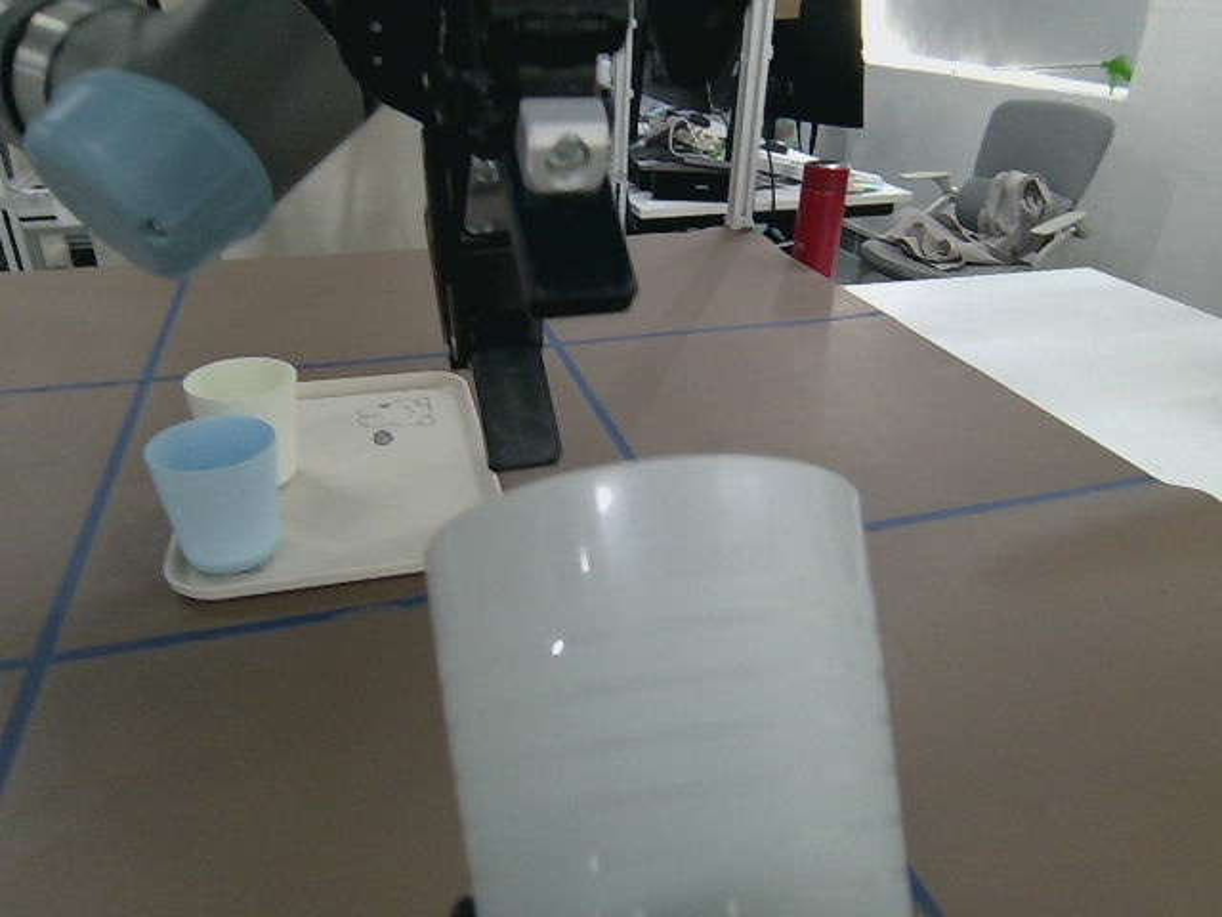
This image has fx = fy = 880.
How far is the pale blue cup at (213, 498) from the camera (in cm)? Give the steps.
True span: about 10.1 cm
Edge pixels: (206, 419), (220, 573)
Span in pixels = sqrt((220 - 206)^2 + (573 - 419)^2) = 155 px
Depth = focal length * true span / span in pixels = 880 * 10.1 / 155 = 57.3 cm
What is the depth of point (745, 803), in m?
0.110
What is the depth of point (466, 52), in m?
0.236
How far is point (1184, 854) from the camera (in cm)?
40.3
